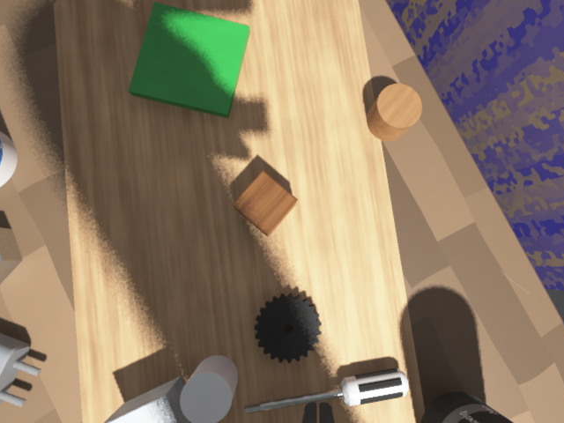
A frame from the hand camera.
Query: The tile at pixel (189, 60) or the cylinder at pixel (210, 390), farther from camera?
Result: The tile.
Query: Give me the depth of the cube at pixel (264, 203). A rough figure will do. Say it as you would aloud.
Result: Twenty-five centimetres.
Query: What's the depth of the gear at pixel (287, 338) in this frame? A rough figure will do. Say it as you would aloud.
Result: Twenty-six centimetres.
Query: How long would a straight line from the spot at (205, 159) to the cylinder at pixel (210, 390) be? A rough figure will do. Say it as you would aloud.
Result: Fifteen centimetres.
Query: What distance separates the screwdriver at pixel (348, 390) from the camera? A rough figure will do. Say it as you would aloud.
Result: Twenty-five centimetres.
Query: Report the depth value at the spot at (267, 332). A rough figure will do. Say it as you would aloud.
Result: Twenty-six centimetres.
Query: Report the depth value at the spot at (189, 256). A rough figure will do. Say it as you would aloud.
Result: Twenty-eight centimetres.
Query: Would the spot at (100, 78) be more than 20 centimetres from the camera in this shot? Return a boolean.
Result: True
